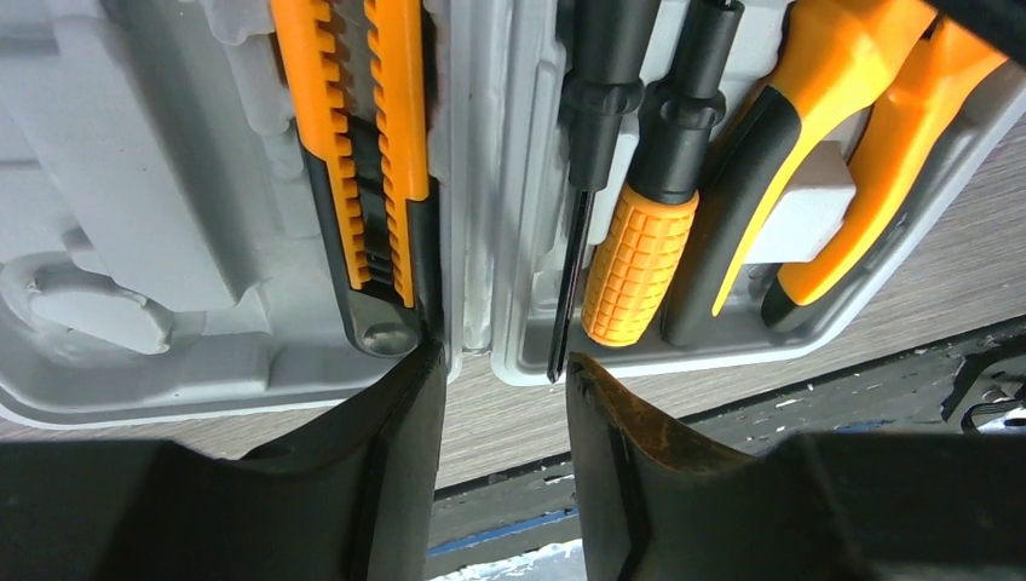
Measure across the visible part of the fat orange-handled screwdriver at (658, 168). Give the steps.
Physical size ≈ 1.5 cm
Endpoints: (632, 159), (695, 182)
Size in pixels = √((695 - 632)² + (182 - 159)²) = 67 px
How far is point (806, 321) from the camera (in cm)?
17.0
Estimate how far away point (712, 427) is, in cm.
26.6
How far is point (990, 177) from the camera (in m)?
0.17
